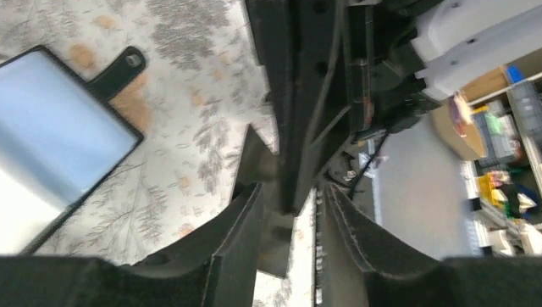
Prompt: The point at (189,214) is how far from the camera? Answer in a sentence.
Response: The distance between the lens and the point at (189,214) is 32.4 centimeters.

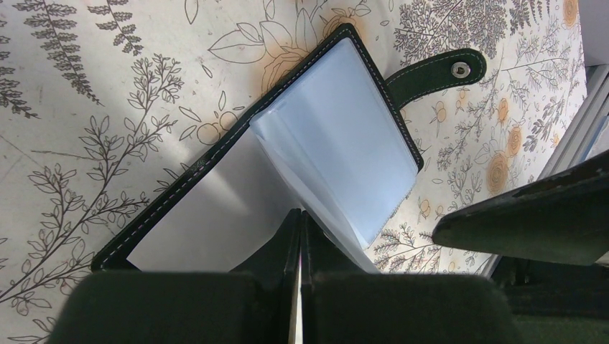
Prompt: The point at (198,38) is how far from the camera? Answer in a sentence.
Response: The distance between the lens and the point at (198,38) is 12.2 centimeters.

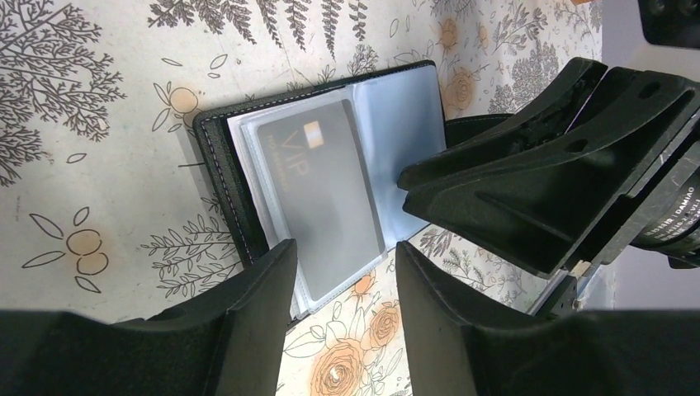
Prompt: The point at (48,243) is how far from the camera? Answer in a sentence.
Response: The distance between the lens and the point at (48,243) is 11.3 centimeters.

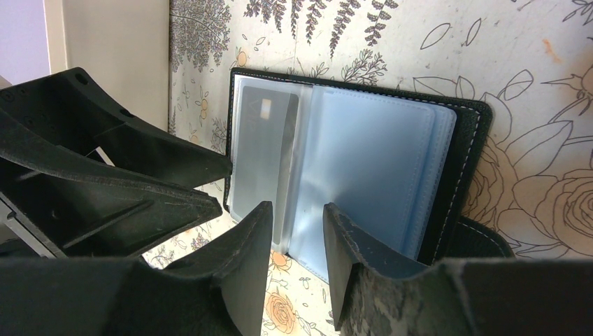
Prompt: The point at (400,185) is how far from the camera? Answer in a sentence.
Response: The distance between the lens and the point at (400,185) is 12.1 centimeters.

